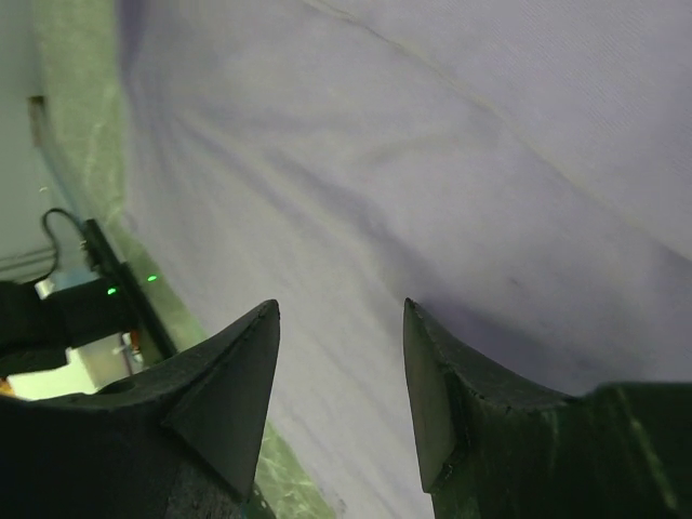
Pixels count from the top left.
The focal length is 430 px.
1. In this picture, how far from the camera is the spot at column 387, row 269 in millimeters? Roughly is fine. Answer in JSON.
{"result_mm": 170}
2. depth of the spot at column 401, row 370
[millimeters] Roughly is fine. Answer in JSON.
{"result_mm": 182}
3. Along the viewing direction, how far away is the spot at column 675, row 189 in millimeters? Roughly is fine. Answer in JSON.
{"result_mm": 97}
4. Seen from the camera, which is farther off, the spot at column 81, row 24 or the spot at column 561, row 168? Answer in JSON.
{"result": "spot at column 81, row 24"}
5. How far is the spot at column 70, row 37 from where the picture was taken in millimeters? Roughly is fine. Answer in JSON.
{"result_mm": 365}
